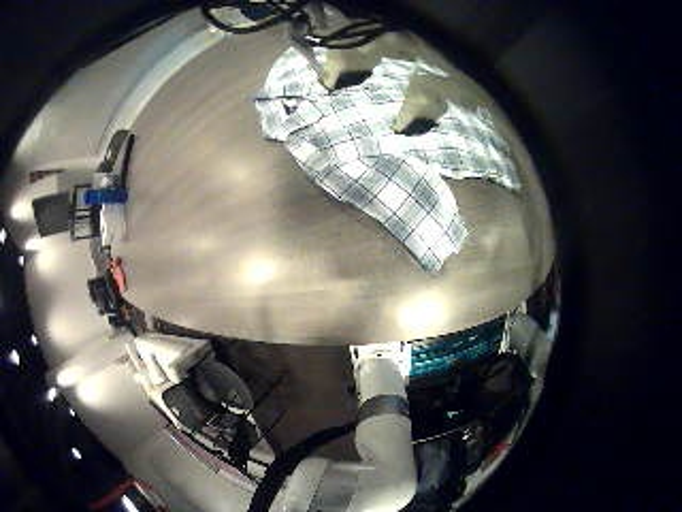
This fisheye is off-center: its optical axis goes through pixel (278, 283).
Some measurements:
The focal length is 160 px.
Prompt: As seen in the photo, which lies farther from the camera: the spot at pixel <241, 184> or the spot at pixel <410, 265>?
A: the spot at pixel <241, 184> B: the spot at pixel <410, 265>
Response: A: the spot at pixel <241, 184>

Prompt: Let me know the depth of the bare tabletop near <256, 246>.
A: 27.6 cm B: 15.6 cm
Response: A: 27.6 cm

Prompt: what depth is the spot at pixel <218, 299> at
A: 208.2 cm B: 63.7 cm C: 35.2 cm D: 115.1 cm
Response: C: 35.2 cm

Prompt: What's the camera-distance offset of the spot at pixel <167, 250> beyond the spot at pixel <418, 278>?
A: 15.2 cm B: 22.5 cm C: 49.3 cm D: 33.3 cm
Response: B: 22.5 cm

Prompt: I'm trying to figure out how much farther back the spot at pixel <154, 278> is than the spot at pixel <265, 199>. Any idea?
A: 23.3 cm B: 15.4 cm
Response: A: 23.3 cm

